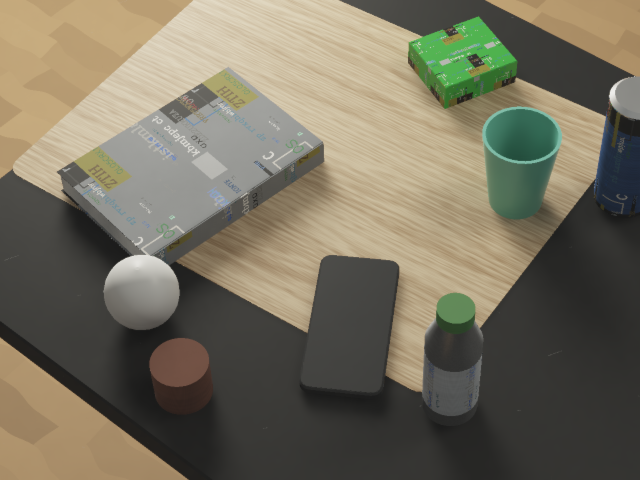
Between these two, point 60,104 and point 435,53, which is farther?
point 60,104

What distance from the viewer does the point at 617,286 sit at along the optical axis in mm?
1321

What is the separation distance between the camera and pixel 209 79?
1466 millimetres

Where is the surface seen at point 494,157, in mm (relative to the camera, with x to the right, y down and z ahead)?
(153, -72, 1313)

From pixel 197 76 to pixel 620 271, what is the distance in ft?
1.538

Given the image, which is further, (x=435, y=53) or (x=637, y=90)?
(x=435, y=53)

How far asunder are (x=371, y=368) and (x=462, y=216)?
19.5 cm

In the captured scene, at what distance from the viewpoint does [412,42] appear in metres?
1.488

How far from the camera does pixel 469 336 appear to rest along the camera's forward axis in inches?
45.52

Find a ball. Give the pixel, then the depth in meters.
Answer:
(141, 292), 1.258 meters

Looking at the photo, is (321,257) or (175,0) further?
(175,0)

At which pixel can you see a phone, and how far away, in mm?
[350,327], 1289 mm

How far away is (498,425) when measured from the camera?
1.231 meters

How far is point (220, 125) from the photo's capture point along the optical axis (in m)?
1.425

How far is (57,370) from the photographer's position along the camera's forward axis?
4.227ft

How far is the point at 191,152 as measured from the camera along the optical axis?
1.403 meters

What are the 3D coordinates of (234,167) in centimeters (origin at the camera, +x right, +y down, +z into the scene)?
(-7.9, -6.7, 138.9)

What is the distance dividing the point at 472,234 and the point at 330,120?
7.74 inches

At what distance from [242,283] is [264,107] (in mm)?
197
